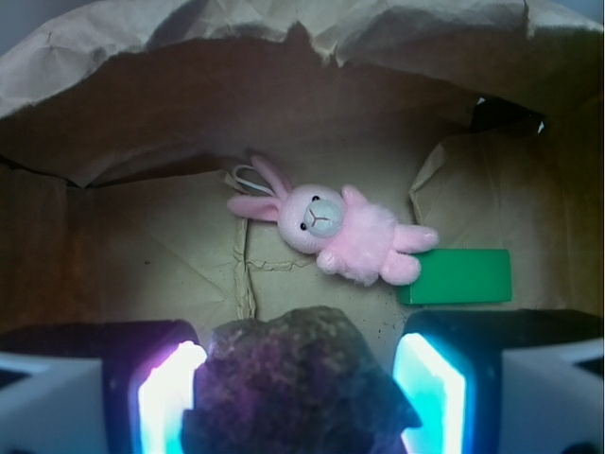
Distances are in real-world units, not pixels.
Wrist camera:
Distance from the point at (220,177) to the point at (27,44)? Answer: 11.3 cm
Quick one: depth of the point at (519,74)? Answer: 11.5 cm
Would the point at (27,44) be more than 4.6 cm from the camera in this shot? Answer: yes
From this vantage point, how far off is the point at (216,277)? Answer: 18.9 cm
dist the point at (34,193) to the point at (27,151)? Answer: 2.7 cm
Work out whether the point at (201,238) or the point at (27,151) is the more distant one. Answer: the point at (201,238)
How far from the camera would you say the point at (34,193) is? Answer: 14.9 cm
